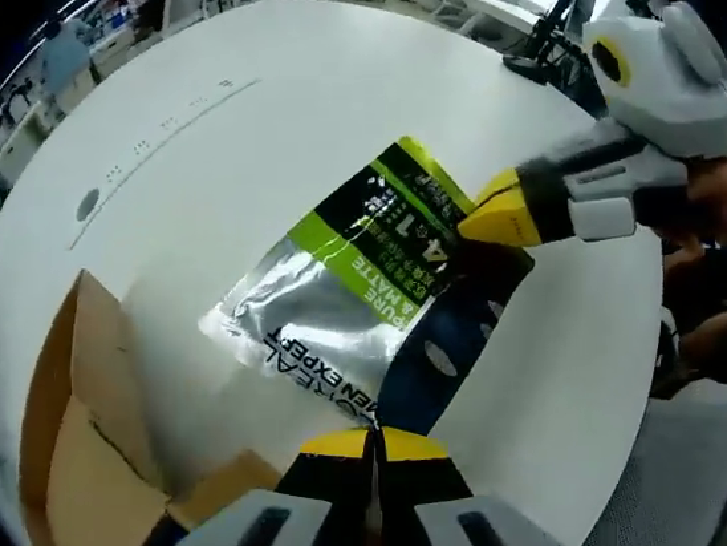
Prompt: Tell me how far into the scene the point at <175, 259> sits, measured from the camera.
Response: 16.7 cm

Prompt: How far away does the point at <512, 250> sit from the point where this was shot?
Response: 14.7 cm

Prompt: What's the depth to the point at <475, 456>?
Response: 13.2 cm

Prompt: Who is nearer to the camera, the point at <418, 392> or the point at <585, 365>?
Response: the point at <418, 392>

